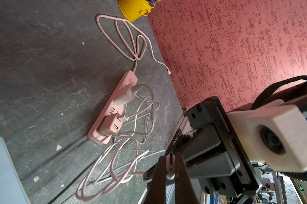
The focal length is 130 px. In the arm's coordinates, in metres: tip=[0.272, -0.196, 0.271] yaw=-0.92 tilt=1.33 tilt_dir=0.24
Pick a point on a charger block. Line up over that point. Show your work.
Charger block: at (111, 126)
Where the gripper would land: (28, 177)
Error right in the image ≈ 0.071 m
Error up in the image ≈ 0.085 m
Image right, in the arm's axes = (cos(yaw), sin(yaw)) = (cos(-0.92), sin(-0.92)) = (0.606, -0.796)
Image up, in the arm's axes = (-sin(yaw), cos(yaw)) = (0.796, 0.606)
Move = error right × image right + error up × image up = 0.071 × (0.606, -0.796) + 0.085 × (0.796, 0.606) = (0.111, -0.005) m
New position = tip + move = (0.272, -0.196) + (0.111, -0.005) = (0.383, -0.201) m
Distance to move = √(0.111² + (-0.005)²) = 0.111 m
Already lined up (within 0.02 m)? 0.111 ≥ 0.02, so no
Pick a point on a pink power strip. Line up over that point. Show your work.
Pink power strip: at (98, 138)
Where the gripper would land: (28, 177)
Error right in the image ≈ 0.077 m
Error up in the image ≈ 0.072 m
Image right, in the arm's axes = (cos(yaw), sin(yaw)) = (cos(-0.92), sin(-0.92)) = (0.606, -0.796)
Image up, in the arm's axes = (-sin(yaw), cos(yaw)) = (0.796, 0.606)
Move = error right × image right + error up × image up = 0.077 × (0.606, -0.796) + 0.072 × (0.796, 0.606) = (0.104, -0.018) m
New position = tip + move = (0.272, -0.196) + (0.104, -0.018) = (0.376, -0.214) m
Distance to move = √(0.104² + (-0.018)²) = 0.106 m
Already lined up (within 0.02 m)? 0.106 ≥ 0.02, so no
